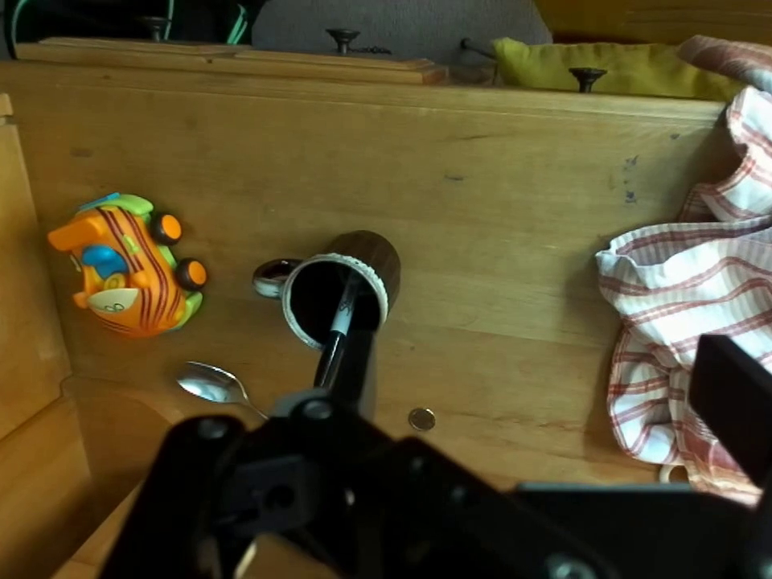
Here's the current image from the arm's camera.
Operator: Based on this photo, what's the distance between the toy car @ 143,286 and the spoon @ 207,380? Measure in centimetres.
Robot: 11.8 centimetres.
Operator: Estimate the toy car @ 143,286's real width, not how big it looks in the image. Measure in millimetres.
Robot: 94 millimetres.
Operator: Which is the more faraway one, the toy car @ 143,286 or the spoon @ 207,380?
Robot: The spoon.
